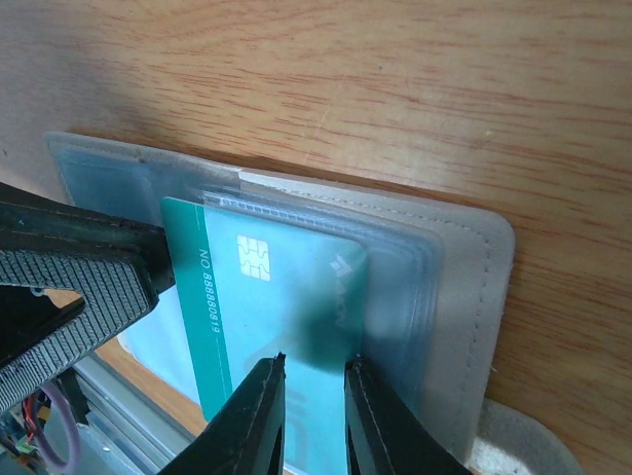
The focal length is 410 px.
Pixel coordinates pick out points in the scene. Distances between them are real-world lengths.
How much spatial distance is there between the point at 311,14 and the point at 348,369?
7.0cm

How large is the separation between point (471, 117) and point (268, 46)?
0.134 feet

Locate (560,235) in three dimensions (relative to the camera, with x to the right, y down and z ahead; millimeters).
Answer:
(37, 0, 60)

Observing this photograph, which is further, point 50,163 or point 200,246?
point 50,163

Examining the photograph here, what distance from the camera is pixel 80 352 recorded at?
9.1 cm

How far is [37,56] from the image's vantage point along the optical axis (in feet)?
0.436

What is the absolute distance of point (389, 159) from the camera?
7.2 cm

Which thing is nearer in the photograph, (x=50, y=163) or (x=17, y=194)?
(x=17, y=194)

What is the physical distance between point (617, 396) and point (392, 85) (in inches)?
2.46

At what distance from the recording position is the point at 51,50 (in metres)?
0.126

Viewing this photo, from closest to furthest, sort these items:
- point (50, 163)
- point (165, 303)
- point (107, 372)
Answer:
point (165, 303)
point (50, 163)
point (107, 372)

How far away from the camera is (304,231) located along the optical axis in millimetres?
84

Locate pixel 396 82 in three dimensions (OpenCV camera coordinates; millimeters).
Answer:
(13, -25, 65)

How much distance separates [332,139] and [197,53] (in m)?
0.038

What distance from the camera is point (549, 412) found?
0.074 meters

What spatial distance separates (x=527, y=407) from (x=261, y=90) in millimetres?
81

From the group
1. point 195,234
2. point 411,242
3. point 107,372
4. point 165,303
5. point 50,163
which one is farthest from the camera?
point 107,372

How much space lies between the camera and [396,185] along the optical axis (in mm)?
74

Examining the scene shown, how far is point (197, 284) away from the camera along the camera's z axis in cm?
11.1

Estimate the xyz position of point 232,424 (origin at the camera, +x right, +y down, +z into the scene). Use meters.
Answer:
(-0.013, 0.029, 0.063)

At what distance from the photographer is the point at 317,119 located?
0.255 ft

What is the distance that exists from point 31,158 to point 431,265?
183mm

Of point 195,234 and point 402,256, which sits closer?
point 402,256
